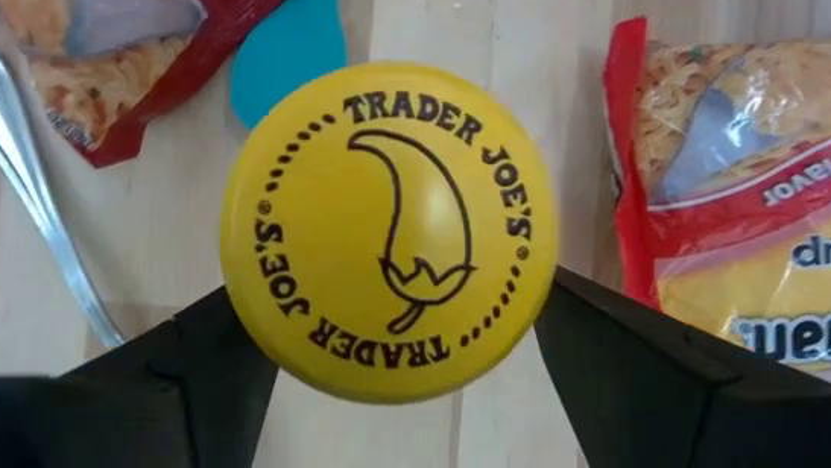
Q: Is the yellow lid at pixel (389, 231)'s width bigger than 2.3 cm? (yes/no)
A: yes
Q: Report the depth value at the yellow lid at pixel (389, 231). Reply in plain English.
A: Relative to the camera, the yellow lid at pixel (389, 231) sits at a depth of 7.0 cm.
